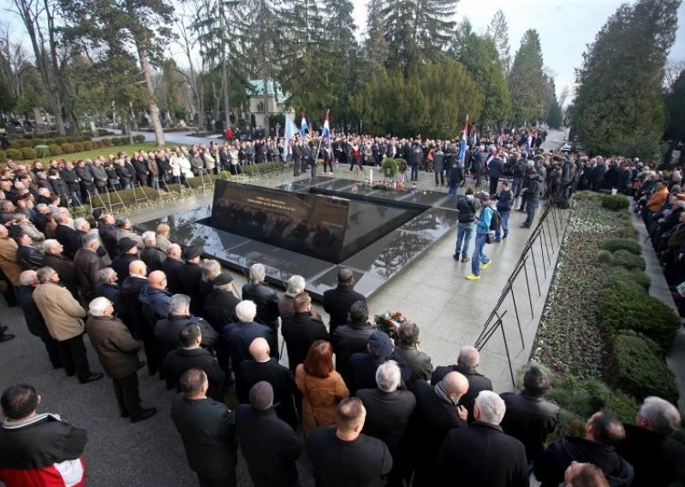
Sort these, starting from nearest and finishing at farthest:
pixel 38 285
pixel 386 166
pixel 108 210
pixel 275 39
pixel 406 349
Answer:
pixel 406 349
pixel 38 285
pixel 108 210
pixel 386 166
pixel 275 39

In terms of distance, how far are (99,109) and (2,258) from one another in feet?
78.7

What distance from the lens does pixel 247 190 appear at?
34.7ft

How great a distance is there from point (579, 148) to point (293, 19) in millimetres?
31498

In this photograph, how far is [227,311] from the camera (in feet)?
16.1

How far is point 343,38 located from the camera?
39.1 m

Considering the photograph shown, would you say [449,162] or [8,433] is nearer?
[8,433]

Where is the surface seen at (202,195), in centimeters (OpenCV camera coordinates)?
(-605, -209, 1620)

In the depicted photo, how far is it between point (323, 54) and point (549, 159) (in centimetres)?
2750

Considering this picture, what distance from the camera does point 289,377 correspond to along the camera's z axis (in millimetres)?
3768

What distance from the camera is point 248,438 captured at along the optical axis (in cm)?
302

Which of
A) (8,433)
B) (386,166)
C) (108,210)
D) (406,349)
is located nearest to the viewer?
(8,433)

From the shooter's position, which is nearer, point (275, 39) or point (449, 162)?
point (449, 162)

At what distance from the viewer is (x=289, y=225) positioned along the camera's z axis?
377 inches

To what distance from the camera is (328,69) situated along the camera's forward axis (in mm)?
33750

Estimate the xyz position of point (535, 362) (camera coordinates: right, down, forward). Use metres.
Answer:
(2.92, 1.79, 5.67)

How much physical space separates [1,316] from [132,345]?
525cm

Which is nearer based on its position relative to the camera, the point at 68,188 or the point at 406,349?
the point at 406,349

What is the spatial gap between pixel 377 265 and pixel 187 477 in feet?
18.4

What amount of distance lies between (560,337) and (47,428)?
6.95 m

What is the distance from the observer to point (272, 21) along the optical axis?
36656 mm

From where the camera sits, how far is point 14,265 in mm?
7016

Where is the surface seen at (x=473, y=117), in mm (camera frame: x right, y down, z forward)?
(11058, -10626, 31531)
